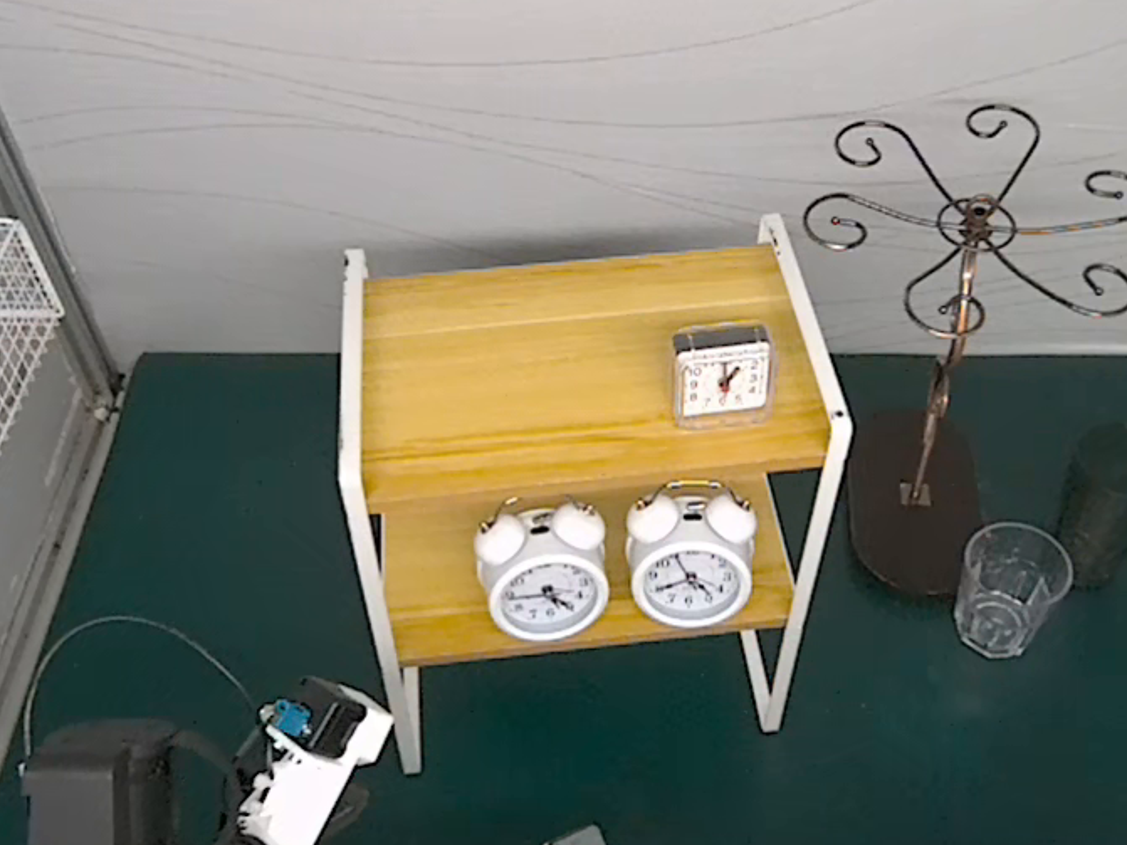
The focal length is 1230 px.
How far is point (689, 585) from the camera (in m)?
0.821
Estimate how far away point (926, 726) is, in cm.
99.9
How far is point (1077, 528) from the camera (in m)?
1.022
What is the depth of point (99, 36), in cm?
98.9
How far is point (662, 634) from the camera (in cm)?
83.8
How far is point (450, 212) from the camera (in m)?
1.137
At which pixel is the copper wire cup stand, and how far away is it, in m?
(914, 472), 1.092 m
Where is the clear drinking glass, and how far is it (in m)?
(1008, 573), 1.037 m
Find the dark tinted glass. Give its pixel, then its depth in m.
(1117, 477), 0.985 m
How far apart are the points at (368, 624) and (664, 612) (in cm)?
19.6
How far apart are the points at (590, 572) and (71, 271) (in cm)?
66.5
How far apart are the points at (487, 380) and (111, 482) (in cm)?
54.9
